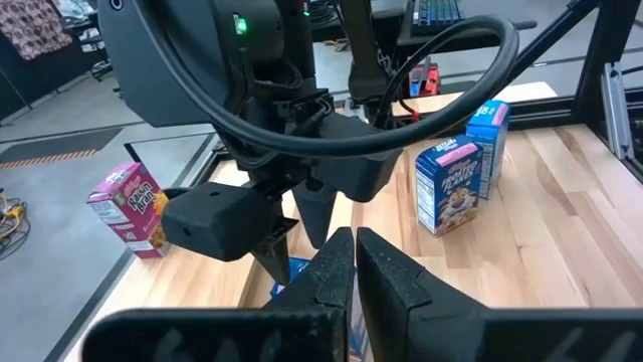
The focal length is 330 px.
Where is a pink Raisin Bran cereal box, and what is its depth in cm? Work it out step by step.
Location: (122, 199)
Opposite edges: (117, 233), (161, 191)
Size in pixels = sqrt((161 - 117)**2 + (233 - 191)**2) = 61 px
Physical size ~ 7.9 cm
Distance = focal length * physical size / size in pixels = 330 * 7.9 / 61 = 42.7 cm
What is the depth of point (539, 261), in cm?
38.8
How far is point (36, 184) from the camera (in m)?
2.762
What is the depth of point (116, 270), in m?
1.756
